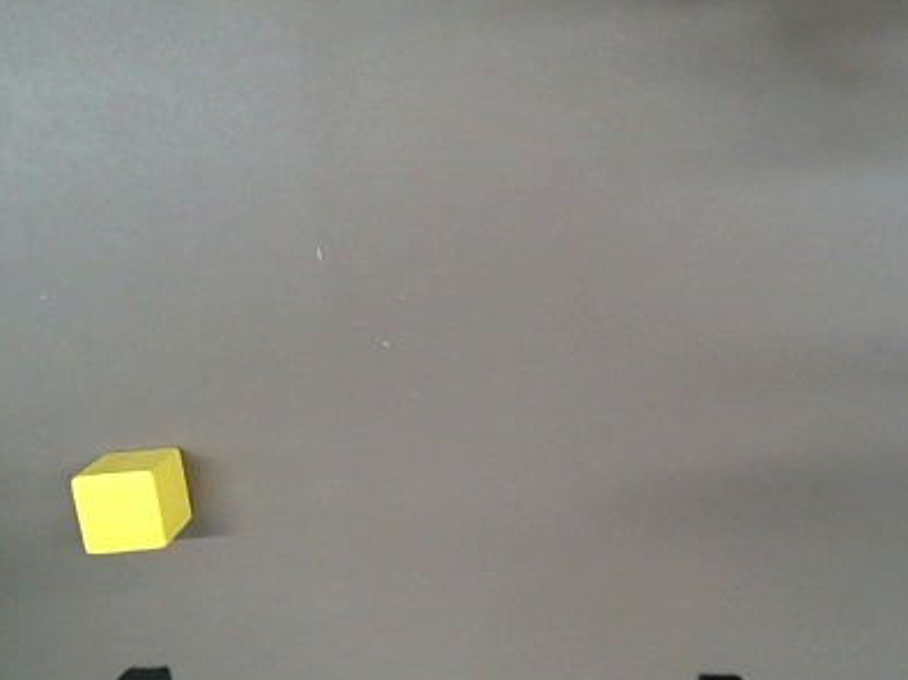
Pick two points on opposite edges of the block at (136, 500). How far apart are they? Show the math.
True size ≈ 6.4 cm
Opposite edges: (76, 508), (188, 495)
Size in the image = √((188 − 76)² + (508 − 495)²) = 113 px
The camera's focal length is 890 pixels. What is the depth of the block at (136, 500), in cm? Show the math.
Depth = focal length × true size ÷ size in the image = 890 × 6.4 ÷ 113 = 50.4 cm
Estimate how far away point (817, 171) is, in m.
0.529
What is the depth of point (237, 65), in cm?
51.7
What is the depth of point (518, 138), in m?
0.526
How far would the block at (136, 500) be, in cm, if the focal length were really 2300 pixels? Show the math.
Depth = focal length × true size ÷ size in the image = 2300 × 6.4 ÷ 113 = 130.3 cm
